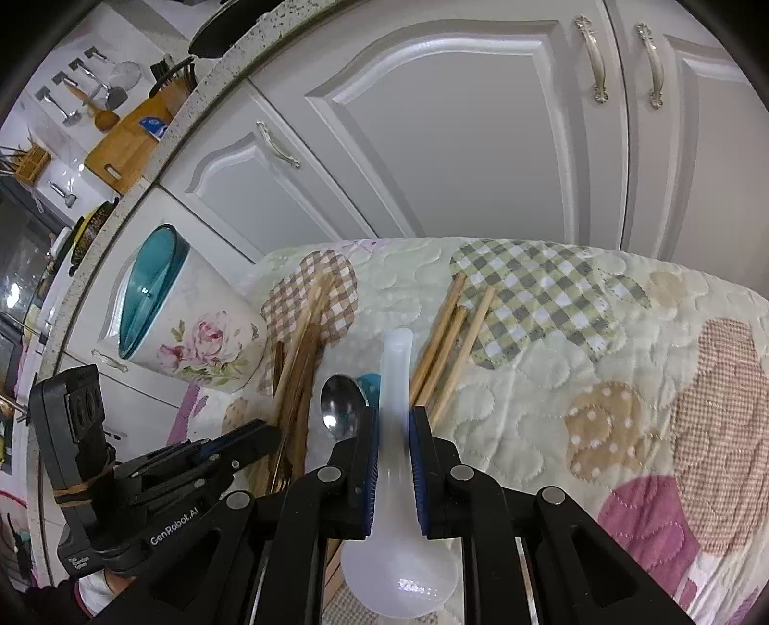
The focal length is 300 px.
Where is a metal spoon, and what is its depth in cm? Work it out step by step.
Pixel: (342, 400)
Opposite edges: (329, 432), (353, 379)
Apparent span = sqrt((353 - 329)**2 + (432 - 379)**2) = 58 px
Actual span ~ 3.5 cm
Depth = focal length * actual span / apparent span = 300 * 3.5 / 58 = 18.1 cm
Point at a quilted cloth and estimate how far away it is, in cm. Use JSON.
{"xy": [615, 381], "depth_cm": 11.6}
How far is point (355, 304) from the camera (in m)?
0.23
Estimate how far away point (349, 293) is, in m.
0.23
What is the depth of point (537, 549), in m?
0.05
